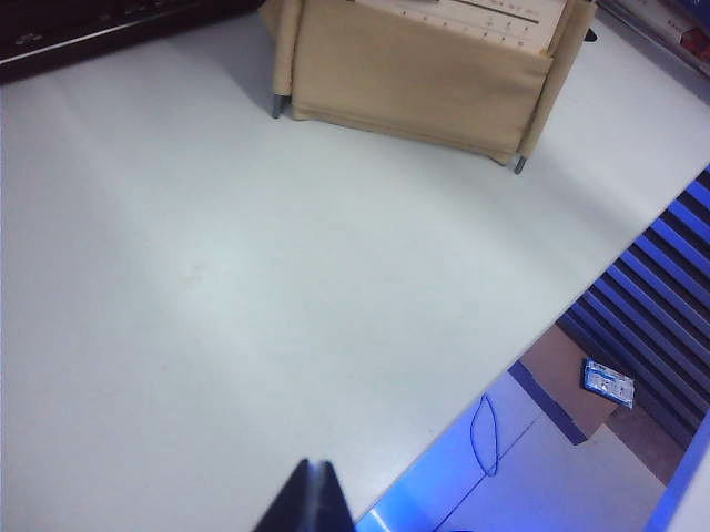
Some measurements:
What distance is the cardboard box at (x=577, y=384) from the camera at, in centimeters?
It's roughly 125.2 centimeters from the lens.

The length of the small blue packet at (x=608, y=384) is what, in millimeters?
That's around 136 millimeters.

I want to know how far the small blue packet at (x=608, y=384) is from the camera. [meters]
Somewhere near 1.245 meters.

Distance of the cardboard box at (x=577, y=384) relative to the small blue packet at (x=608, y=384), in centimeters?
roughly 7.3 centimeters

